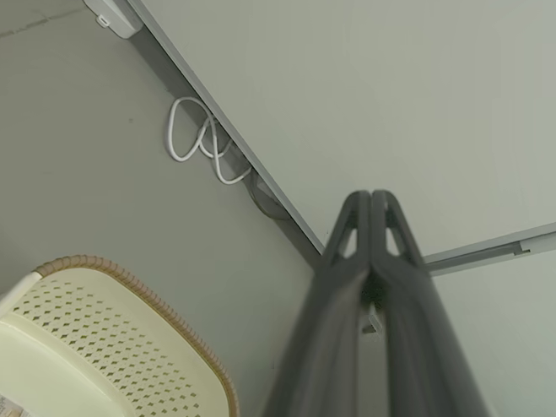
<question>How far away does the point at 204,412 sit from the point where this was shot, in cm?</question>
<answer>53.4 cm</answer>
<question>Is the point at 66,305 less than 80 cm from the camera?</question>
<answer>yes</answer>
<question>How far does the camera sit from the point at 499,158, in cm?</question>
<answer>69.5 cm</answer>
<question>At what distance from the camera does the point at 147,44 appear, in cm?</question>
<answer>81.6 cm</answer>
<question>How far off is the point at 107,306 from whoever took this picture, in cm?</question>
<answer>49.0 cm</answer>
